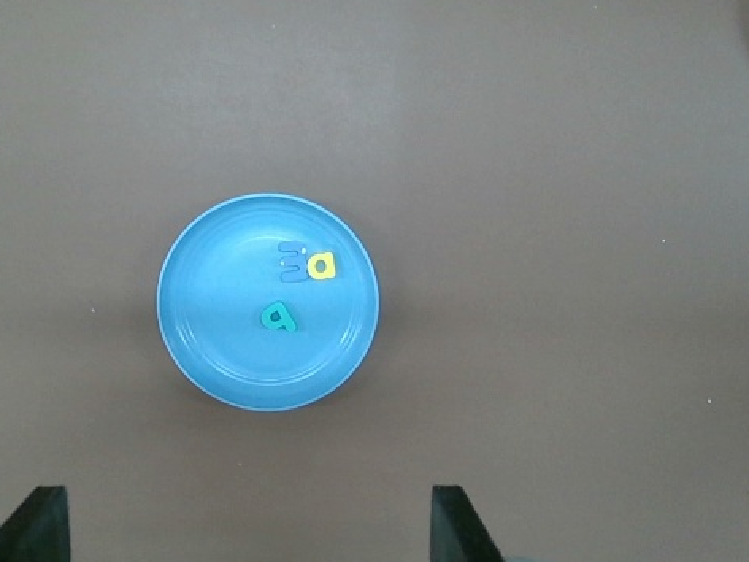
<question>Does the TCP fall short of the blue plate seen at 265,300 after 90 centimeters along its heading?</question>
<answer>no</answer>
